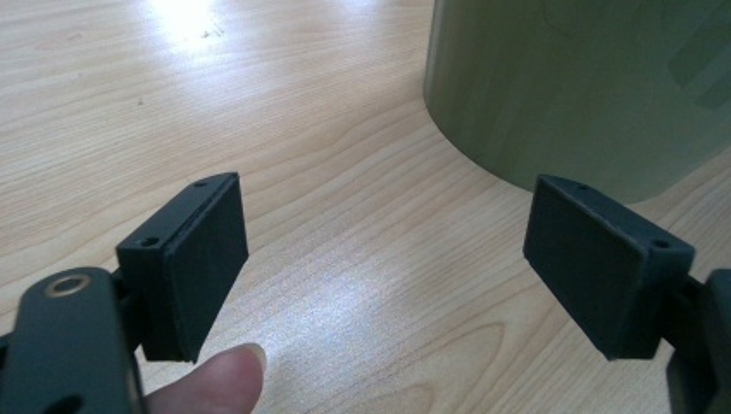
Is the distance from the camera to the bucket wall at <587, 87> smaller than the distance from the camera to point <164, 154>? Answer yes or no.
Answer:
Yes
